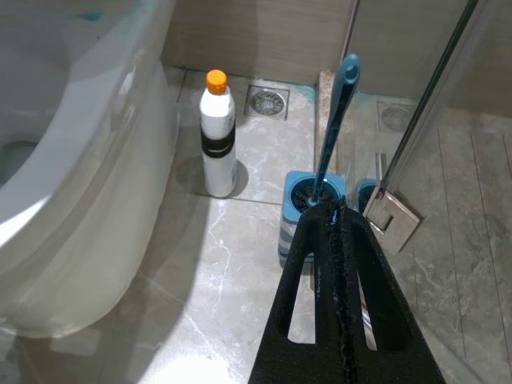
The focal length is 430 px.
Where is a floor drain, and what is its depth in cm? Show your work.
Pixel: (265, 98)
Opposite edges: (246, 100), (286, 104)
Apparent size = sqrt((286 - 246)^2 + (104 - 100)^2) = 40 px
Real size: about 9.6 cm
Depth = focal length * real size / apparent size = 430 * 9.6 / 40 = 103.2 cm
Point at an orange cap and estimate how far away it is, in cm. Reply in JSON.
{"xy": [215, 78], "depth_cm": 67.1}
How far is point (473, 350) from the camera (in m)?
0.706
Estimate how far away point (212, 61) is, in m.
1.017
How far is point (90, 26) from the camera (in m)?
0.502
